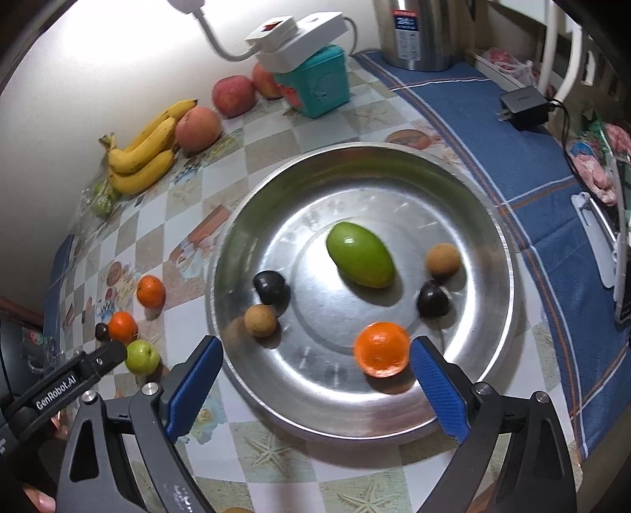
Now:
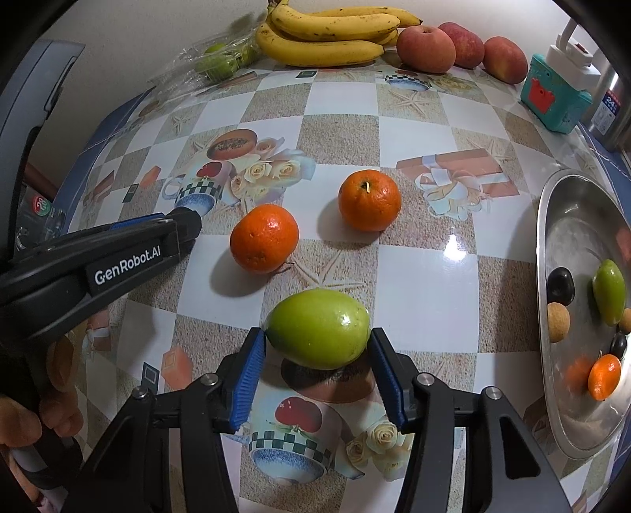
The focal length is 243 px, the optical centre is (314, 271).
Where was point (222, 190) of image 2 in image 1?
[114, 304]
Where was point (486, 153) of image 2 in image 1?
[221, 207]
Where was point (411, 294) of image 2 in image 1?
[177, 332]
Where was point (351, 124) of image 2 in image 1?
[153, 238]
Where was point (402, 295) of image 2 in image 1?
[174, 334]
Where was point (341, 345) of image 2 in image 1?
[138, 365]
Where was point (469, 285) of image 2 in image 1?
[202, 316]
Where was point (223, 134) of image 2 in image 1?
[110, 267]
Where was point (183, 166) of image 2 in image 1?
[100, 294]
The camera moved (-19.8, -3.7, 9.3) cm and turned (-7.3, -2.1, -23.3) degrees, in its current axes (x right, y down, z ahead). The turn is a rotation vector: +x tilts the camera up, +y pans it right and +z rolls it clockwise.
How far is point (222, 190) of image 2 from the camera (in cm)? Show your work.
Same point in image 1: (114, 304)
Lens distortion: too large to triangulate
Depth by eye ≈ 17.7 cm
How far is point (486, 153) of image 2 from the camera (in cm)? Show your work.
Same point in image 1: (221, 207)
Lens distortion: too large to triangulate
Depth by eye ≈ 14.8 cm
